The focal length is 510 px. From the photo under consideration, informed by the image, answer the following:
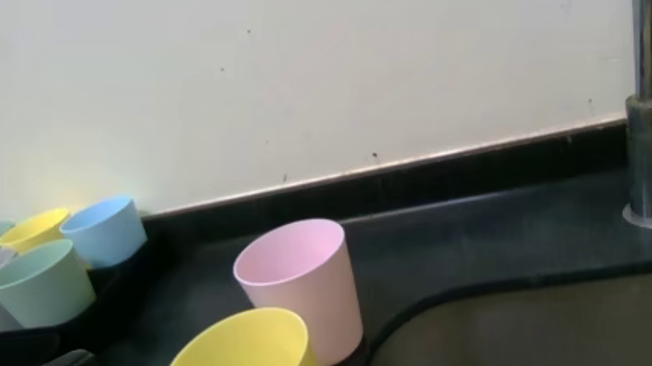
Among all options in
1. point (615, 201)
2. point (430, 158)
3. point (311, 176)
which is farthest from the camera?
point (311, 176)

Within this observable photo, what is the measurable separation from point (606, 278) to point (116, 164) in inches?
19.54

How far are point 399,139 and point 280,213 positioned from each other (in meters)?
0.149

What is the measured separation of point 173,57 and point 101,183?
182mm

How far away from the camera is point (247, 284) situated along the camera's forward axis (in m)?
0.315

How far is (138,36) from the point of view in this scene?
0.509m

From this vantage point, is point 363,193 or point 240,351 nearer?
point 240,351

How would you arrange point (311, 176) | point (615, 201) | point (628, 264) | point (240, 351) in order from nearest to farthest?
1. point (240, 351)
2. point (628, 264)
3. point (615, 201)
4. point (311, 176)

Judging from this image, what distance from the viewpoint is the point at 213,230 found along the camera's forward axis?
567 mm

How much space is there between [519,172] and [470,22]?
14.3cm

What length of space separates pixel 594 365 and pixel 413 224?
0.701 feet

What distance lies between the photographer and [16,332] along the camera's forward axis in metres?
0.426

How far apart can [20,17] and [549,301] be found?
0.556m

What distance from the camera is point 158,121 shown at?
0.542m

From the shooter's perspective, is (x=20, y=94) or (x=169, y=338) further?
(x=20, y=94)

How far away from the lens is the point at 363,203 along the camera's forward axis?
0.516 meters

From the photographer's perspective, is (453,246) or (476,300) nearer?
(476,300)

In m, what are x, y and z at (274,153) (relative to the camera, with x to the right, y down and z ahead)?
(-0.053, -0.030, 0.530)

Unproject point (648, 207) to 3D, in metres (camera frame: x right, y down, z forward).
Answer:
(0.244, 0.019, 0.371)

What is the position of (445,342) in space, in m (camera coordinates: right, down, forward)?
(0.086, 0.114, 0.354)

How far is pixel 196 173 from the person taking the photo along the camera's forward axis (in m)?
0.558

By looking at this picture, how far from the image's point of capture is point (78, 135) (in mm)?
569

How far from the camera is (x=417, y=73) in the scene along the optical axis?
1.536 feet
